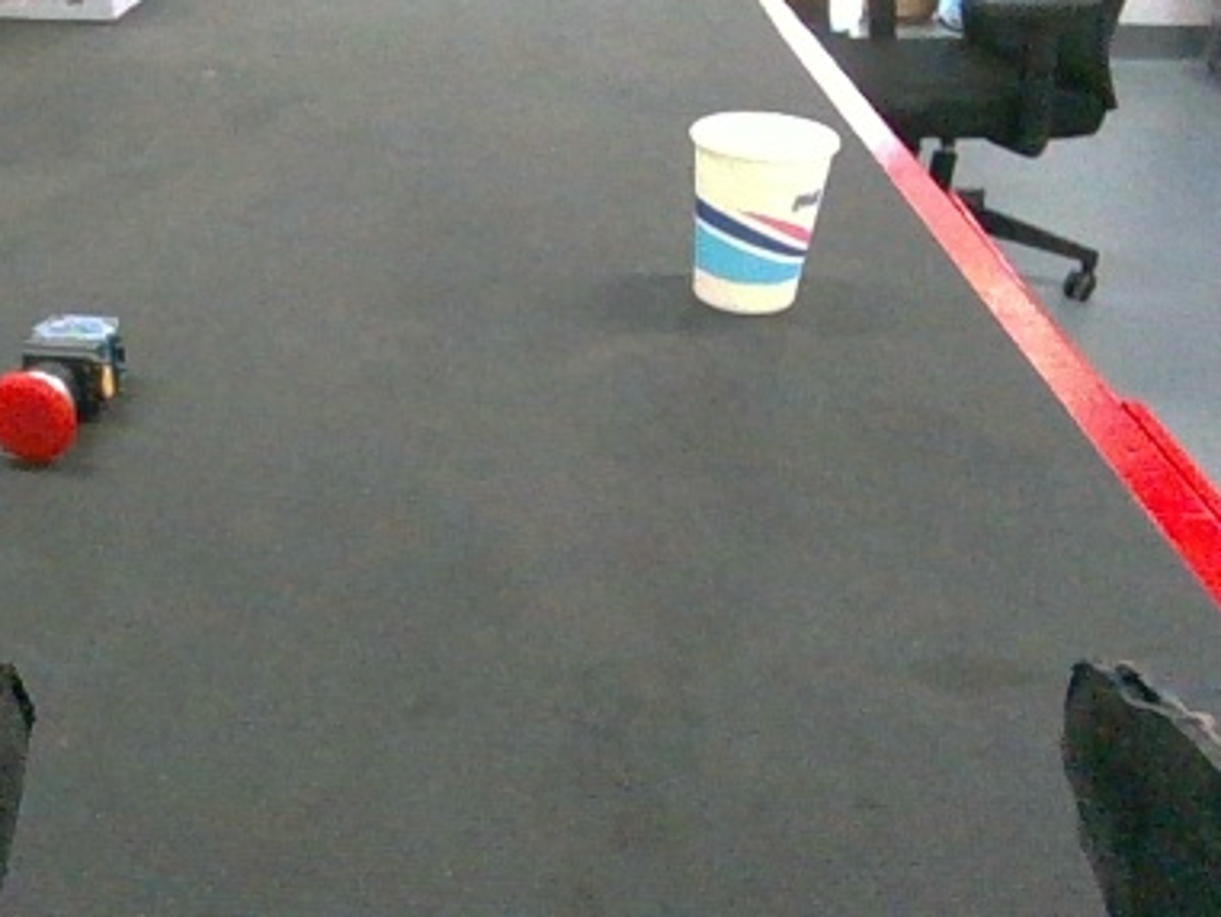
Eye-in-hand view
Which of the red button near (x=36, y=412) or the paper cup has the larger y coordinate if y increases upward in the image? The paper cup
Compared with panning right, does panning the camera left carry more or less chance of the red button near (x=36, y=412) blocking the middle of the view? More
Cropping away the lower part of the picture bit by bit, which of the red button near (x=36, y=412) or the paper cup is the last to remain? The paper cup
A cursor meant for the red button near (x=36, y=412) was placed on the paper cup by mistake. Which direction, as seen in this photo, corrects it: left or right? Left
